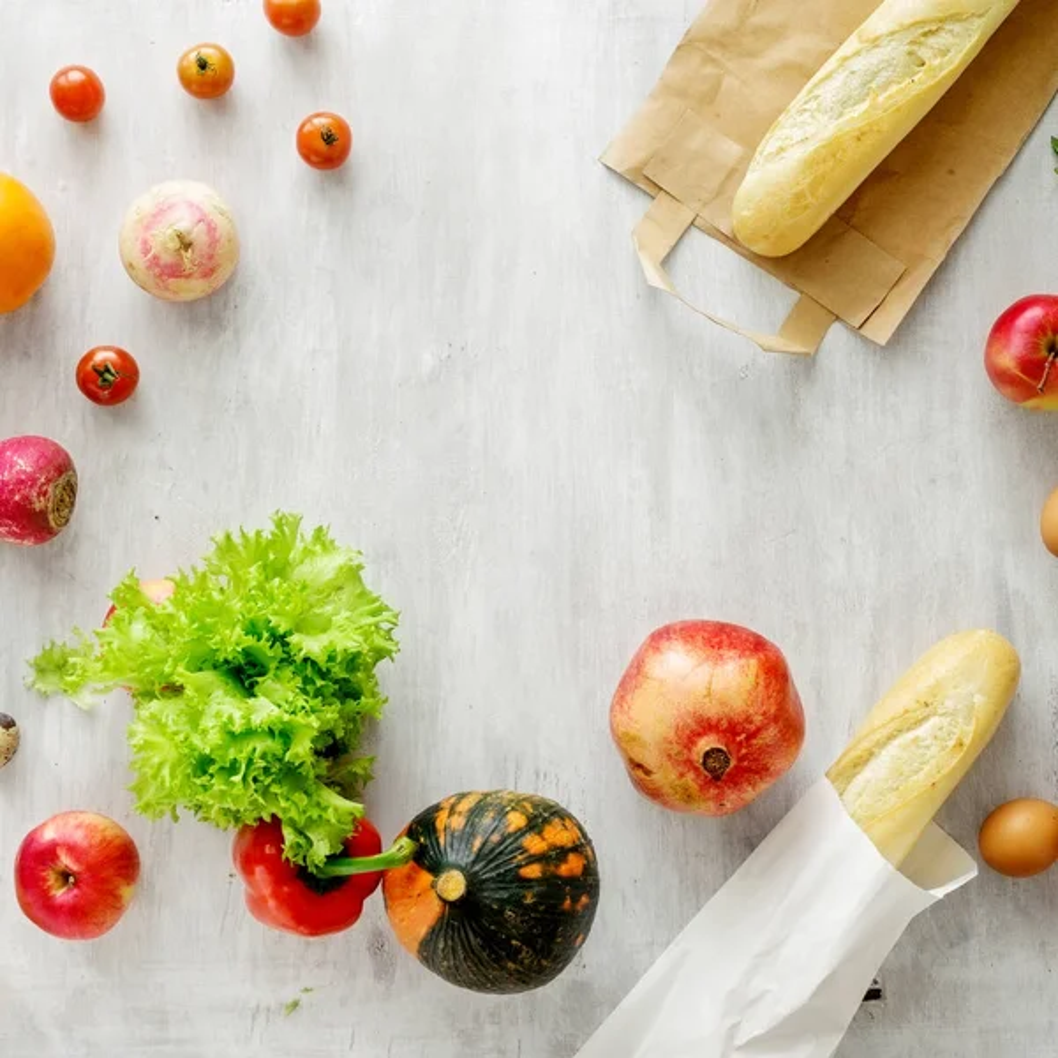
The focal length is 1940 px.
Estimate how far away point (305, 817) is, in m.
1.037
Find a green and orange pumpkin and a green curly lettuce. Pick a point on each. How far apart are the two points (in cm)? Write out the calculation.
Green and orange pumpkin: pixel (494, 891), depth ≈ 103.7 cm
Green curly lettuce: pixel (244, 683), depth ≈ 104.5 cm
Difference in the image plane ≈ 17.4 cm
Depth difference = 104.5 − 103.7 = 0.8 cm
Straight-line distance = √(difference in the image plane² + depth difference²) = √(17.4² + 0.8²) = 17.4 cm
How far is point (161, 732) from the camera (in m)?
1.034
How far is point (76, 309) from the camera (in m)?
1.174
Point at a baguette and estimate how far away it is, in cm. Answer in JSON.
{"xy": [924, 737], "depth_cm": 110.2}
